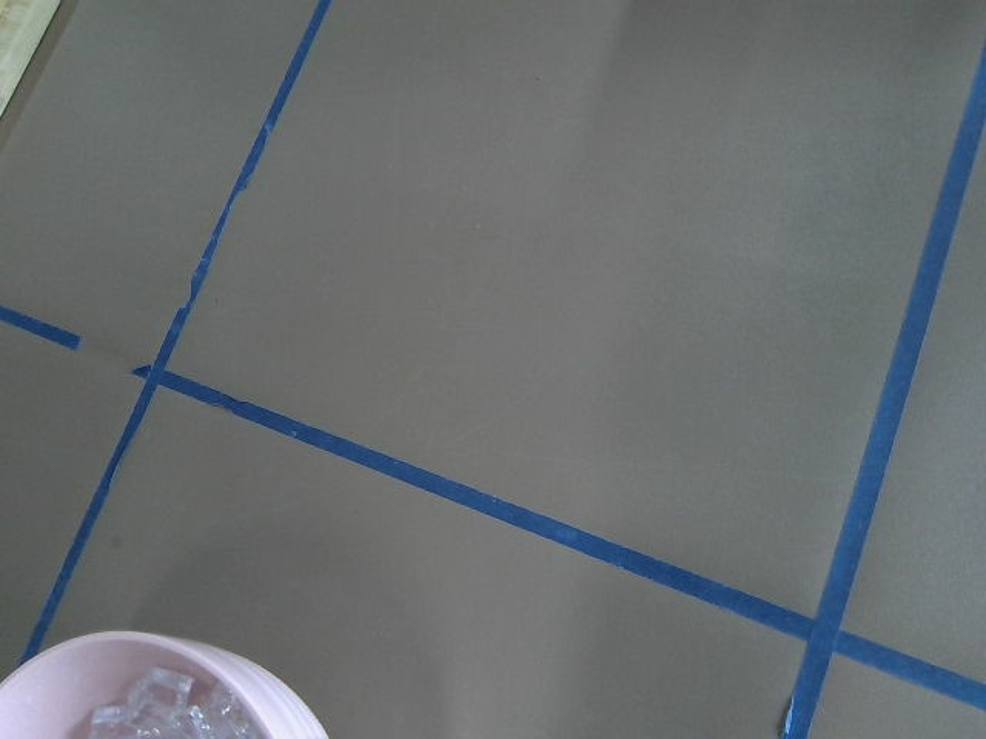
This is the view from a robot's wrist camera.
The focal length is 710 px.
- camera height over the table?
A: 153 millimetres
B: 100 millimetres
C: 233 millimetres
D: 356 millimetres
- D
